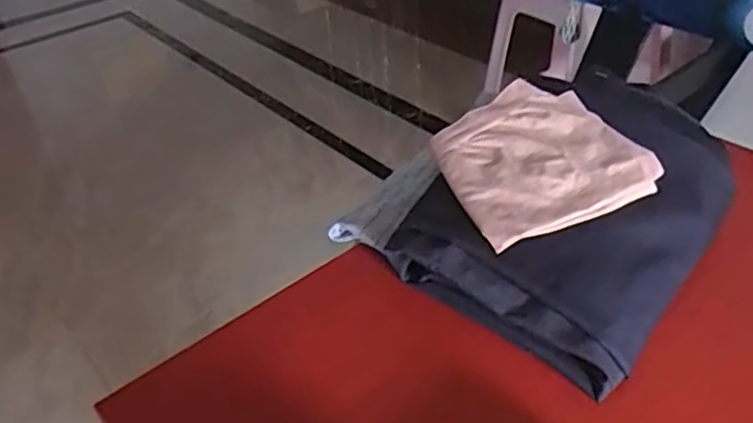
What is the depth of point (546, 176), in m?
0.572
